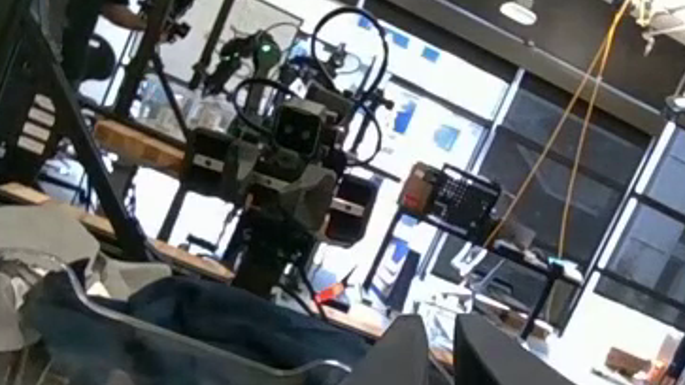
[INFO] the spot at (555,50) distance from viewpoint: 4.66 m
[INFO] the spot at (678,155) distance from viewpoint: 4.69 m
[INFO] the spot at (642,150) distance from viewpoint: 4.68 m
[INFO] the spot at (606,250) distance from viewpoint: 4.76 m
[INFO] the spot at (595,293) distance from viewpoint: 4.81 m
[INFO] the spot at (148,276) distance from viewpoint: 0.65 m
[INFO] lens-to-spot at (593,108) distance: 4.67 m
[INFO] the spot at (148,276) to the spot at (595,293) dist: 4.79 m
